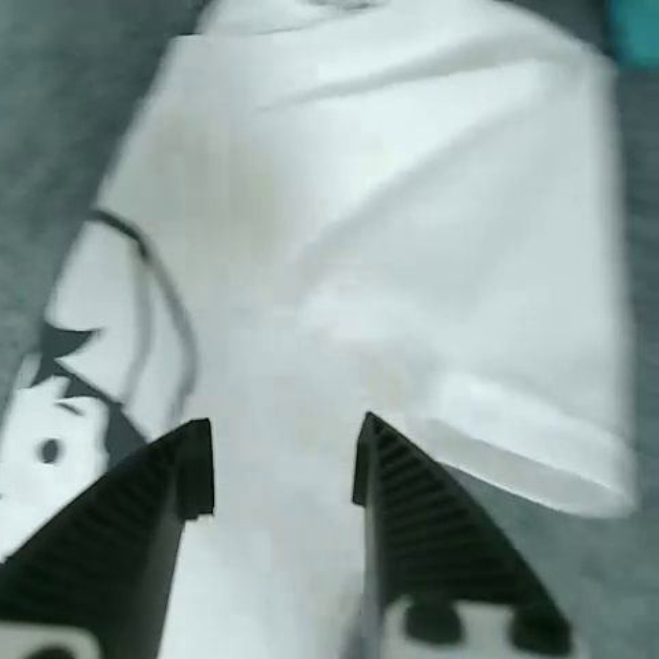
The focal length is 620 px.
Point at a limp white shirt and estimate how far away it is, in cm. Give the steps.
Position in the image: (390, 249)
Endpoints: (47, 329), (630, 329)
Apparent size = 630 − 47 = 583 px
Real size ≈ 19.7 cm
Depth = focal length × real size / apparent size = 620 × 19.7 / 583 = 21.0 cm
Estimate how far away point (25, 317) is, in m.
0.227
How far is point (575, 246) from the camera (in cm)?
19.7
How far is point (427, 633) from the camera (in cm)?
7.2
